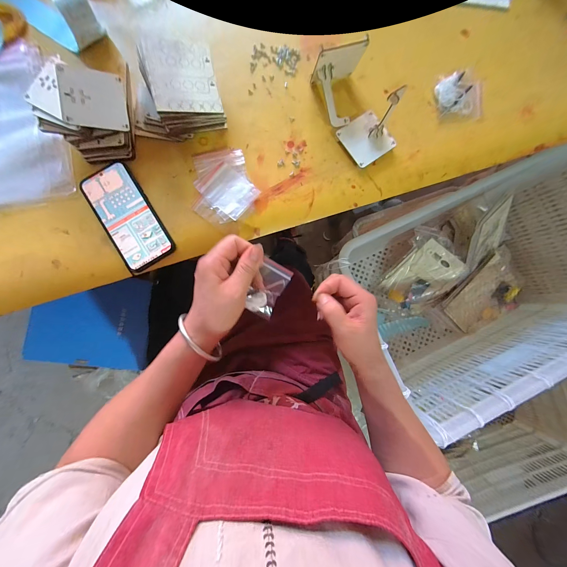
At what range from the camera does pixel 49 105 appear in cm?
33.6

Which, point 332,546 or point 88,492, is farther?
point 88,492

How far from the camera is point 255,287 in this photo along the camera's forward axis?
31.5cm

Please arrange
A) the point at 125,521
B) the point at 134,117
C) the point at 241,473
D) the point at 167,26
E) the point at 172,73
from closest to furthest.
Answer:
the point at 125,521 < the point at 241,473 < the point at 172,73 < the point at 134,117 < the point at 167,26

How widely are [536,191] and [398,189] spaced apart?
0.553m

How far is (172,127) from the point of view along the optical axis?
351 mm

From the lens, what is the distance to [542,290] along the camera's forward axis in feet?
2.375

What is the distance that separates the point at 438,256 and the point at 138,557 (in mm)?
818

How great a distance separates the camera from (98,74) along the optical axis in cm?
33.0

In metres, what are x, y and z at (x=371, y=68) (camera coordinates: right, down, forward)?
(0.153, -0.373, 0.420)

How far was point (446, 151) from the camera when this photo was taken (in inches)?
16.16

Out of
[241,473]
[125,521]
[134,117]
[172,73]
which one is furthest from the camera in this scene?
[134,117]

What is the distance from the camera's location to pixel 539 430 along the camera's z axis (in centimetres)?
96.9

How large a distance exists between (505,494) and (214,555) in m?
1.165

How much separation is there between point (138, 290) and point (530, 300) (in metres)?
1.165

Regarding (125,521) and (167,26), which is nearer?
(125,521)

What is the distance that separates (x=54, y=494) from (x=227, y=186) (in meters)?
0.401

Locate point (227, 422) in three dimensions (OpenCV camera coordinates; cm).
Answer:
(-6.1, 15.3, 26.5)

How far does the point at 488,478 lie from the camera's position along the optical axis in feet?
2.871

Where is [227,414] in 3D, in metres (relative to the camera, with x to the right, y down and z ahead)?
(-0.065, 0.151, 0.279)

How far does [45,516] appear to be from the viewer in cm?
21.0

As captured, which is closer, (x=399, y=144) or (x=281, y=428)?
(x=281, y=428)

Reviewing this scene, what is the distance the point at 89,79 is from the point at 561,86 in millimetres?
768
